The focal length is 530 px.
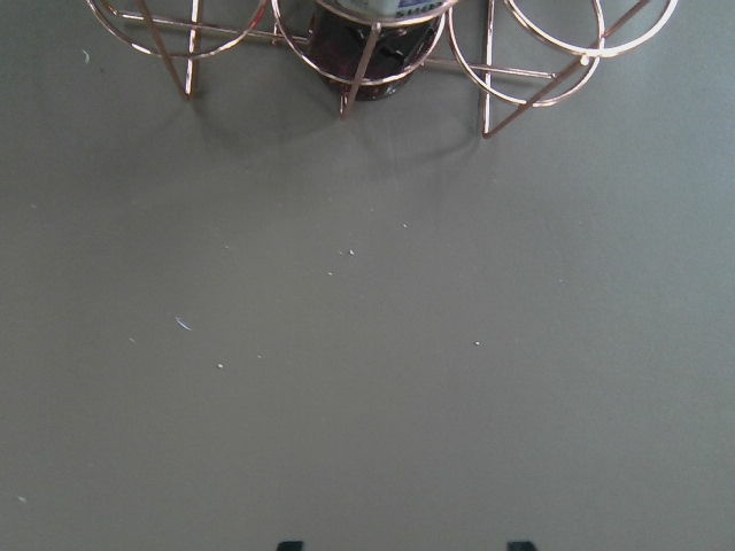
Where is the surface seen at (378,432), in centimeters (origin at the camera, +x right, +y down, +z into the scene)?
(0.6, 9.1, 31.8)

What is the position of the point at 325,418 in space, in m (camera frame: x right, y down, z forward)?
(-0.025, 0.082, 0.312)

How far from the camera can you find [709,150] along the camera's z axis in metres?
0.364

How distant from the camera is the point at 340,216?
1.046 ft

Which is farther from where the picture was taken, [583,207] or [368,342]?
[583,207]

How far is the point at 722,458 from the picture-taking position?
35.7cm

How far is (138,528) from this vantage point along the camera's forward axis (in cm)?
29.3

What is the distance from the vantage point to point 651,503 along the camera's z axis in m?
0.347

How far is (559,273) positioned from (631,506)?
0.519ft

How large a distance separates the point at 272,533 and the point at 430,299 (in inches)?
6.43

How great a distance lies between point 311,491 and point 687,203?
12.09 inches

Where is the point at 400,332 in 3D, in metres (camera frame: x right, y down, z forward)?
(0.019, 0.032, 0.322)

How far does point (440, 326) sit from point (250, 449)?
132mm

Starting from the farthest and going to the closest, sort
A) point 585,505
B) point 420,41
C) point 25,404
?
point 585,505
point 25,404
point 420,41

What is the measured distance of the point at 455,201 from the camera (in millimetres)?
332

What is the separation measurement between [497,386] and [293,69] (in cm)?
22.9

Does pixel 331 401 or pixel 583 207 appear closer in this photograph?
pixel 331 401

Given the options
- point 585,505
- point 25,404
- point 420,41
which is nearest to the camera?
point 420,41

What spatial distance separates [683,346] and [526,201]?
145 millimetres

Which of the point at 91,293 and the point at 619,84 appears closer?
the point at 91,293

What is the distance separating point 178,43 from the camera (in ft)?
1.005

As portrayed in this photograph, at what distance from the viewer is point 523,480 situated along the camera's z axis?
0.333m

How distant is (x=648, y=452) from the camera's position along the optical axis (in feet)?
1.143
